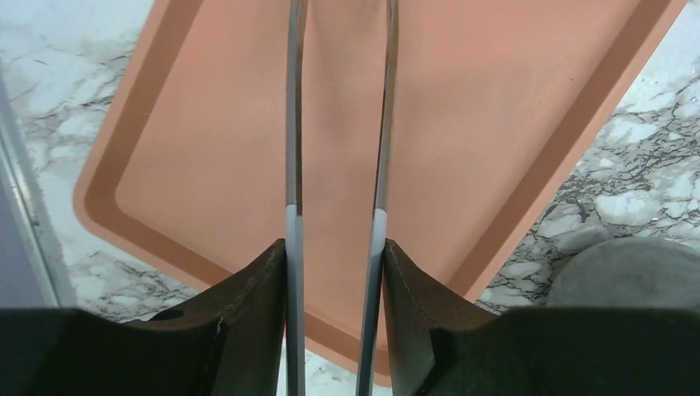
Need the farther of pixel <615, 171> and pixel <621, 54> from the camera. pixel <615, 171>
Find out if pixel <68, 242> is farther than 0.1 metres from the camera
Reply YES or NO. YES
please estimate depth for pixel <32, 201>
Measure in meters. Just the number. 0.254
Please estimate how far pixel <314, 124> lies from pixel <615, 171>. Measure in meters. Just the number. 0.189
How far is pixel <32, 201> from pixel <361, 118>? Measure in meters. Just the number. 0.244
Depth of pixel <343, 140> from the viewer? Measure in meters. Just the number. 0.211
What distance is pixel <314, 124> from the camera at? Measure in meters. Just the number. 0.210
How far does pixel <361, 118> lie from the point of view of this shot? Measure in meters. Just the number. 0.208
